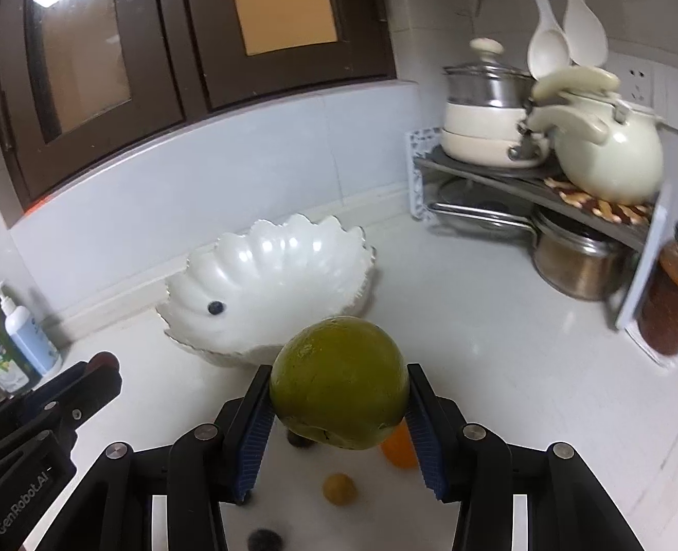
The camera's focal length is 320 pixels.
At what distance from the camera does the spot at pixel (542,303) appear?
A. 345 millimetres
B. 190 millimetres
A.
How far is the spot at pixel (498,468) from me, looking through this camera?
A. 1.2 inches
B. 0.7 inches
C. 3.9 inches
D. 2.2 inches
D.
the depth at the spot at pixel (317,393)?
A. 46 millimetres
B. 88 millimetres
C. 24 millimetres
B.
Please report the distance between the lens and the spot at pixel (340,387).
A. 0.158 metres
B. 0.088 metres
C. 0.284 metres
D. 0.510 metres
B.
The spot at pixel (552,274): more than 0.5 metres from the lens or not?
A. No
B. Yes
A.
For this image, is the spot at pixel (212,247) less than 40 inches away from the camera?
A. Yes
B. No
A.
